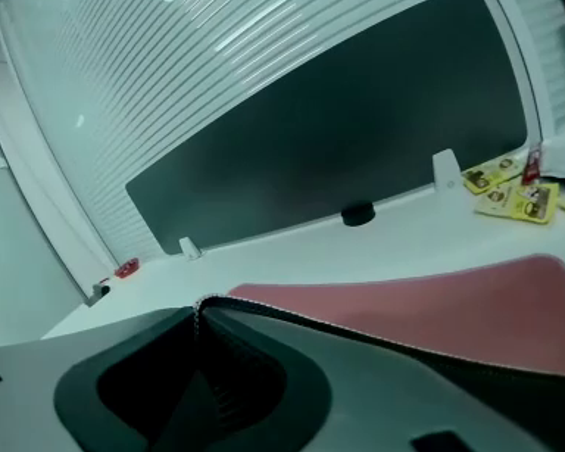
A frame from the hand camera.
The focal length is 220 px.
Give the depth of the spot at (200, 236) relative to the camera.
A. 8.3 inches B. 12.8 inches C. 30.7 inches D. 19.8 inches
D
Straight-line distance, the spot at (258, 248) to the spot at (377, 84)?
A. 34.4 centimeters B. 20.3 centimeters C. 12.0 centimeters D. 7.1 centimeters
A
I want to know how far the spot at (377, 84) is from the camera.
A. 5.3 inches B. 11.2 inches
B
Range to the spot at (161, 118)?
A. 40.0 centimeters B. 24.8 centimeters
A
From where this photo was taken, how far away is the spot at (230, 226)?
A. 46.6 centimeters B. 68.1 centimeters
A
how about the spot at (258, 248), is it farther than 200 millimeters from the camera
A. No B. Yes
B
